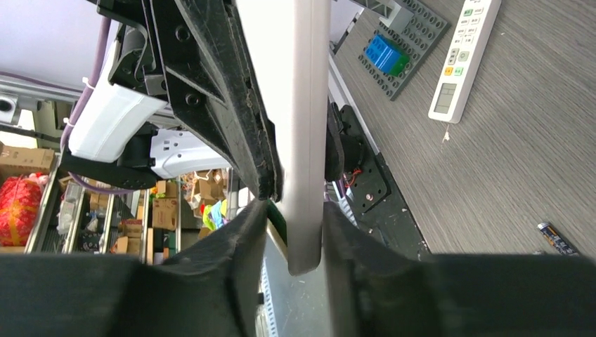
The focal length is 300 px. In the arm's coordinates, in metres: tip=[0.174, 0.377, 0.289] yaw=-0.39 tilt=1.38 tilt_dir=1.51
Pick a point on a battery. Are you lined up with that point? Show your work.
Battery: at (555, 240)
Where the gripper would land if lowered vertically: (541, 232)
Gap right in the image ≈ 0.009 m
Gap up in the image ≈ -0.008 m
Image right, in the arm's axes = (cos(yaw), sin(yaw)) = (cos(-0.39), sin(-0.39)) = (0.925, -0.380)
Image up, in the arm's axes = (-sin(yaw), cos(yaw)) = (0.380, 0.925)
Move = gap right × image right + gap up × image up = 0.009 × (0.925, -0.380) + (-0.008) × (0.380, 0.925) = (0.005, -0.011) m
New position = tip + move = (0.174, 0.377) + (0.005, -0.011) = (0.179, 0.366) m
Distance to move = √(0.005² + (-0.011)²) = 0.012 m
Lined up (within 0.02 m)? 0.012 < 0.02, so yes
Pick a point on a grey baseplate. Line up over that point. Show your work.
Grey baseplate: at (417, 40)
Where the gripper would land if lowered vertically: (541, 232)
Gap right in the image ≈ -0.092 m
Gap up in the image ≈ 0.279 m
Image right, in the arm's axes = (cos(yaw), sin(yaw)) = (cos(-0.39), sin(-0.39)) = (0.925, -0.380)
Image up, in the arm's axes = (-sin(yaw), cos(yaw)) = (0.380, 0.925)
Move = gap right × image right + gap up × image up = -0.092 × (0.925, -0.380) + 0.279 × (0.380, 0.925) = (0.021, 0.293) m
New position = tip + move = (0.174, 0.377) + (0.021, 0.293) = (0.195, 0.670) m
Distance to move = √(0.021² + 0.293²) = 0.294 m
Lined up before moving (within 0.02 m)? 0.294 ≥ 0.02, so no
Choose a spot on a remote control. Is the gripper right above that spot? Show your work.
Remote control: at (462, 74)
Where the gripper would land if lowered vertically: (541, 232)
Gap right in the image ≈ -0.034 m
Gap up in the image ≈ 0.186 m
Image right, in the arm's axes = (cos(yaw), sin(yaw)) = (cos(-0.39), sin(-0.39)) = (0.925, -0.380)
Image up, in the arm's axes = (-sin(yaw), cos(yaw)) = (0.380, 0.925)
Move = gap right × image right + gap up × image up = -0.034 × (0.925, -0.380) + 0.186 × (0.380, 0.925) = (0.039, 0.185) m
New position = tip + move = (0.174, 0.377) + (0.039, 0.185) = (0.213, 0.562) m
Distance to move = √(0.039² + 0.185²) = 0.189 m
Lined up (within 0.02 m)? 0.189 ≥ 0.02, so no
